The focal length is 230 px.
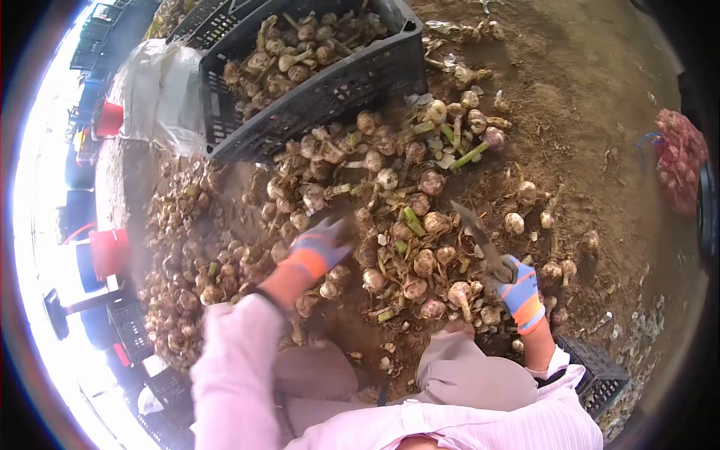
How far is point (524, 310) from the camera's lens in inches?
9.85

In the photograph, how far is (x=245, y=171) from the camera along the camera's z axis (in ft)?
1.960

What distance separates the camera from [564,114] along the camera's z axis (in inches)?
14.94

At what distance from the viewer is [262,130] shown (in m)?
0.376

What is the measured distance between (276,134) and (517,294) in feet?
1.675

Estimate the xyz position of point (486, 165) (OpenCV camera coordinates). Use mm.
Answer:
(264, -111, 440)

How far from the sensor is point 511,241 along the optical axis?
427 mm

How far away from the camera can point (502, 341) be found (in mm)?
446

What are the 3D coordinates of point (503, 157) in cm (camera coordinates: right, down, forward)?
(30.9, -13.2, 43.3)

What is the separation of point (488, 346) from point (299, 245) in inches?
20.98

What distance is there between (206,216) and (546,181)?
39.64 inches

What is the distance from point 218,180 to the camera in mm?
613

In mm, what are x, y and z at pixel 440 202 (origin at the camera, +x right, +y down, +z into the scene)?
(164, -31, 479)

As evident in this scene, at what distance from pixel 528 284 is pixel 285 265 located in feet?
1.213

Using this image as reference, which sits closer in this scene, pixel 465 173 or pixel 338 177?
pixel 465 173

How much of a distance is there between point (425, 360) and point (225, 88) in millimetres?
820

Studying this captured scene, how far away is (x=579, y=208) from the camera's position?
1.285 ft

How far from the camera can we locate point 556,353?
21.5 cm

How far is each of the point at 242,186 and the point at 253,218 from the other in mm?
107
